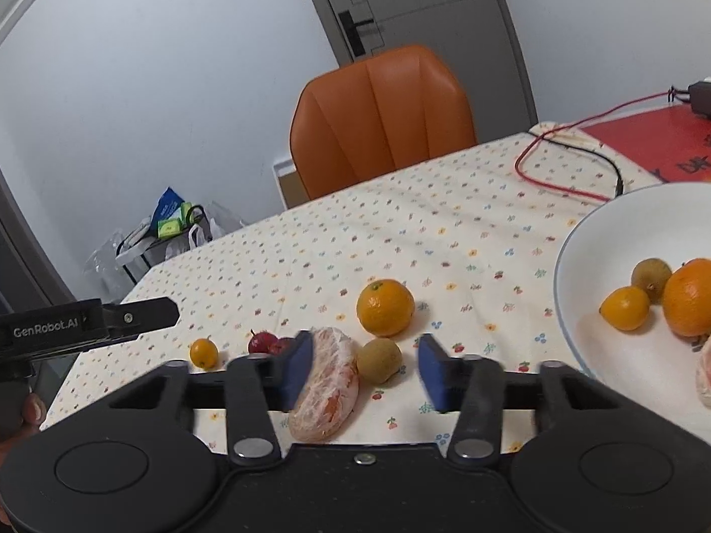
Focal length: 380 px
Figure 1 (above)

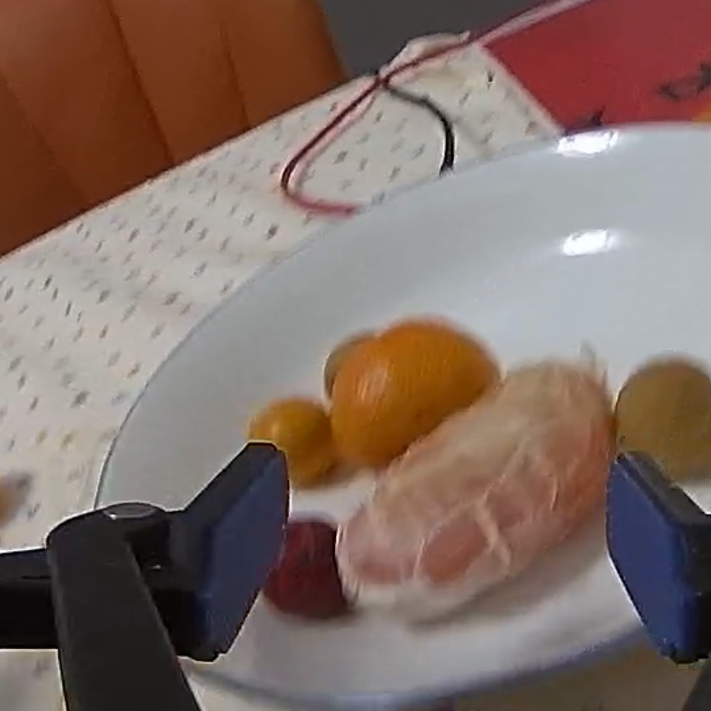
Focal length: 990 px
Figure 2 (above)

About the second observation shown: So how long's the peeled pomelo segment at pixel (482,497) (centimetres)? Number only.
7.3
